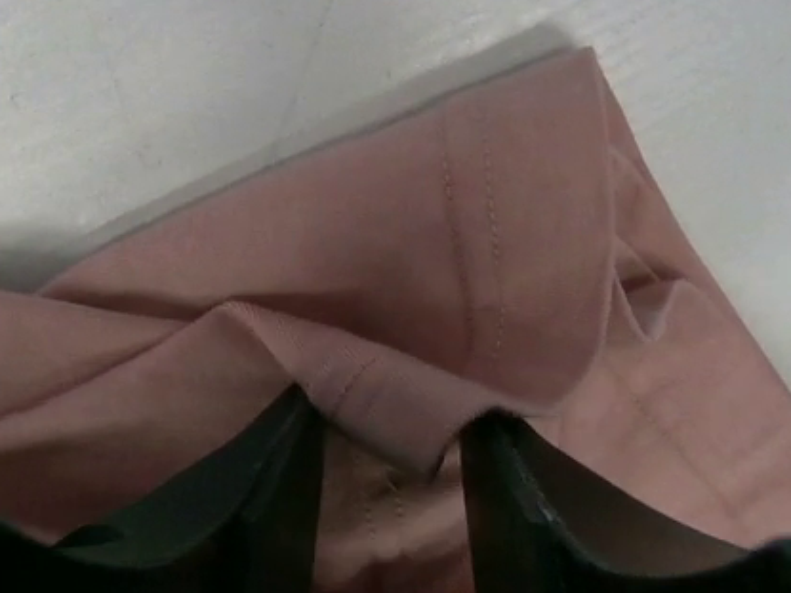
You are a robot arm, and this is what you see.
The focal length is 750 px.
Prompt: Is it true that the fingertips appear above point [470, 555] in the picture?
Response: Yes.

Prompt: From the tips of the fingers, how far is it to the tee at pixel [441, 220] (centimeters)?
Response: Approximately 3.8 centimeters.

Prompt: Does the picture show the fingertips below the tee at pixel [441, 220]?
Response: Yes.

